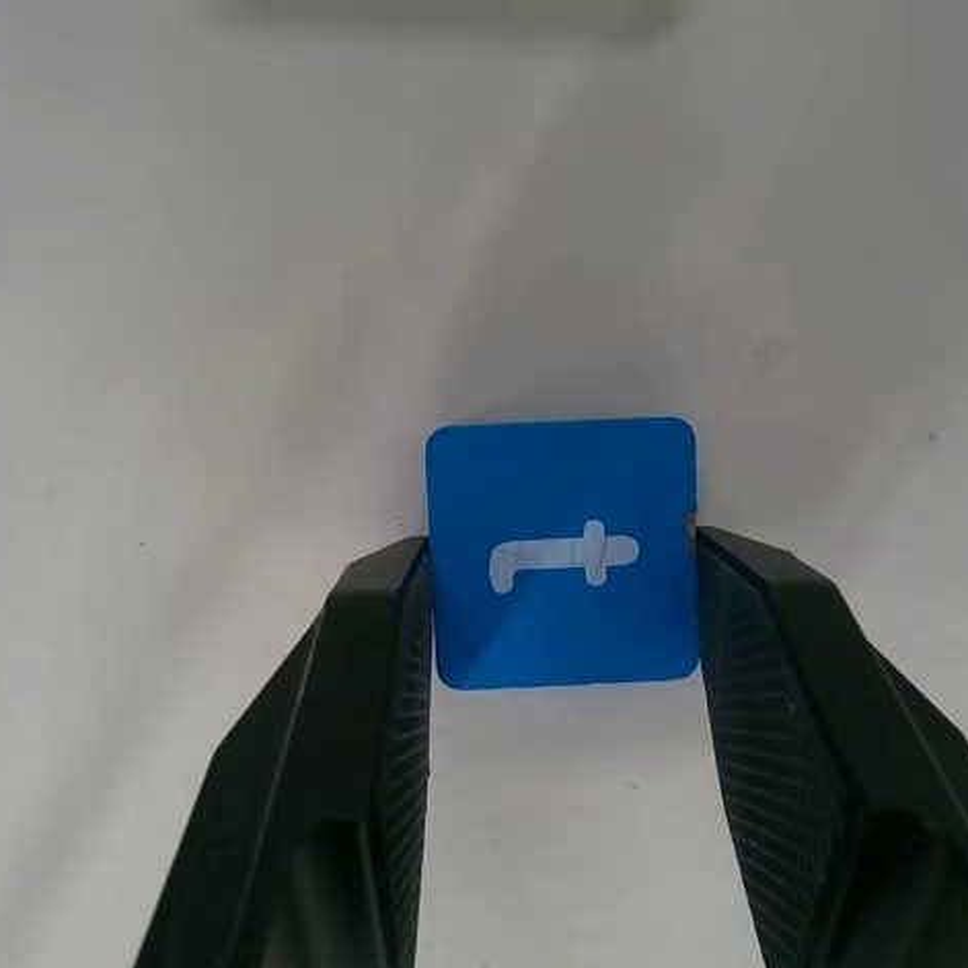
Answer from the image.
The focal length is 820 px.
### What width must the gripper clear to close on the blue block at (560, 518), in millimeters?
31 millimeters, roughly.

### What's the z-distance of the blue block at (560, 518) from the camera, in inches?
Somewhere near 3.8 inches.

